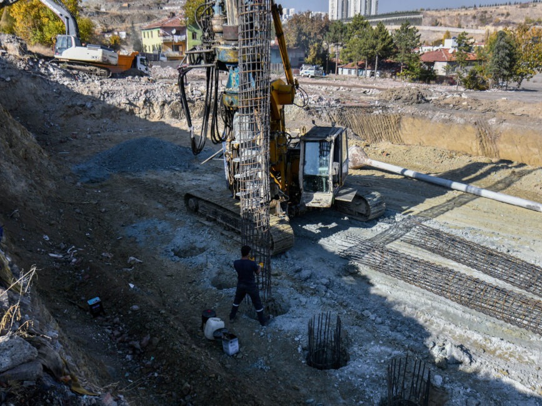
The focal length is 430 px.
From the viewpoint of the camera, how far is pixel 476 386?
19.2ft

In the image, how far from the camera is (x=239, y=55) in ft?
23.3

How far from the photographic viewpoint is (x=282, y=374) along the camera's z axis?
237 inches

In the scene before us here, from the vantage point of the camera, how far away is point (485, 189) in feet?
43.8

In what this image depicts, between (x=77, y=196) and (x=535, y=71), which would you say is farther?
(x=535, y=71)

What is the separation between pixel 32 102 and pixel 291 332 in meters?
18.2

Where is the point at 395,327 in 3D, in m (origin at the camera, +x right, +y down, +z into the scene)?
(2.01, 2.02, 7.05)

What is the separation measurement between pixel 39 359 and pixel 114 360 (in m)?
2.51

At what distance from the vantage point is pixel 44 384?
10.9 ft

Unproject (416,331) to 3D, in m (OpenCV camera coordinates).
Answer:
(2.30, 2.05, 6.93)

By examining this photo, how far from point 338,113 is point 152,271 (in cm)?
1541

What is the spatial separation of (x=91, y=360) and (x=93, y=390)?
171 cm

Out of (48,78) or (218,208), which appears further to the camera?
(48,78)

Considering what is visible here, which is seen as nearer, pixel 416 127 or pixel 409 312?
pixel 409 312

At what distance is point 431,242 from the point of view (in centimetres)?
994

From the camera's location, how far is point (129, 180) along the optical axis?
1440 centimetres

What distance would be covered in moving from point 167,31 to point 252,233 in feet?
184

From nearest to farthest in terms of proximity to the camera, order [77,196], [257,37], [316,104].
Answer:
[257,37] < [77,196] < [316,104]

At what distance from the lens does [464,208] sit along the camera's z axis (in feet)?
40.3

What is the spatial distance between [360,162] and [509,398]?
11.2m

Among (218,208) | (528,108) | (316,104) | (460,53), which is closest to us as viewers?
(218,208)

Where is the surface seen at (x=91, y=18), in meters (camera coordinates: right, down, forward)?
(-30.17, -31.07, 72.44)

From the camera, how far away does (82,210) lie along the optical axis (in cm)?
1131
